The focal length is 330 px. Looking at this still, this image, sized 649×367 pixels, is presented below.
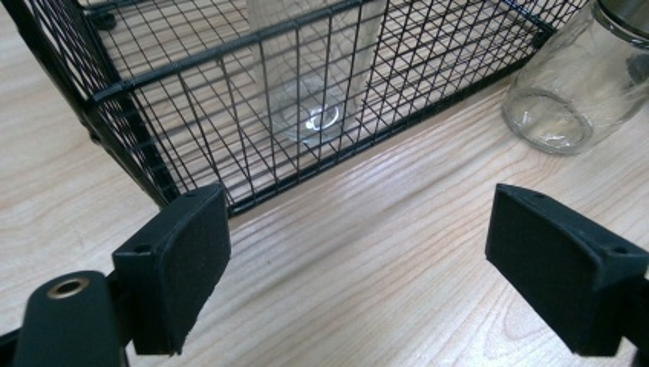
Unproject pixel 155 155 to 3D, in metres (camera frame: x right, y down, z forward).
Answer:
(-0.094, -0.016, 0.184)

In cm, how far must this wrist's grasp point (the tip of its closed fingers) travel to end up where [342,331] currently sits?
7.4

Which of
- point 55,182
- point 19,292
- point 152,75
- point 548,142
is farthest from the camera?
point 548,142

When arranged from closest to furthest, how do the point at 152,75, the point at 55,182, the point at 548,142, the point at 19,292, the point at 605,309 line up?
1. the point at 605,309
2. the point at 152,75
3. the point at 19,292
4. the point at 55,182
5. the point at 548,142

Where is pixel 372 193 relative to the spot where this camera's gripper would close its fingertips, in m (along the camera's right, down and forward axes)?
(0.018, -0.002, 0.079)

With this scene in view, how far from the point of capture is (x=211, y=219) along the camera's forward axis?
0.264ft

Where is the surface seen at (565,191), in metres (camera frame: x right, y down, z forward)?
(0.149, 0.005, 0.204)

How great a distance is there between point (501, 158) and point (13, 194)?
0.282 m

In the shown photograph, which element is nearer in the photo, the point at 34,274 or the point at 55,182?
the point at 34,274

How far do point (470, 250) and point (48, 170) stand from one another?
236 millimetres

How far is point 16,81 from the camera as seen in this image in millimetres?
212

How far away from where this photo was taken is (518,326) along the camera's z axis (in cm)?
16.1

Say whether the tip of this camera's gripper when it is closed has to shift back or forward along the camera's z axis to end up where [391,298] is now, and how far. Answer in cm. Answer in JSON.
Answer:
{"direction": "forward", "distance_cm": 5.0}

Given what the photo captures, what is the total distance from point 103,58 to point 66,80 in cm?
18.2

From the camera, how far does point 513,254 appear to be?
0.082 m

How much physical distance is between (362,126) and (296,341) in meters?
0.122

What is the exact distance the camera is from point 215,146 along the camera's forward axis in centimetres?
19.6

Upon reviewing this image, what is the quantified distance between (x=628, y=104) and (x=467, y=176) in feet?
0.301

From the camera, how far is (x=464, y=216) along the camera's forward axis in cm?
19.0

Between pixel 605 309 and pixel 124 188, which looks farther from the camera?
pixel 124 188

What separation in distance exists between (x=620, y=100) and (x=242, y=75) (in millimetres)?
225

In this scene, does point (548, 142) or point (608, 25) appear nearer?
point (608, 25)

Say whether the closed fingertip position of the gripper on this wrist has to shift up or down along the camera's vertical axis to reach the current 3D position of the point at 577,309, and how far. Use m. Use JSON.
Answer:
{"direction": "down", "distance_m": 0.017}

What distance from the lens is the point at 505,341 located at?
0.157m

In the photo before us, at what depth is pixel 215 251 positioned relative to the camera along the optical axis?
0.082 metres

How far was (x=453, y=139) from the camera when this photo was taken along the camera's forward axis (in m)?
0.217

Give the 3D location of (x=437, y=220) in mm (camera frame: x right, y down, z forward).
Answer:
(63, 21, 187)
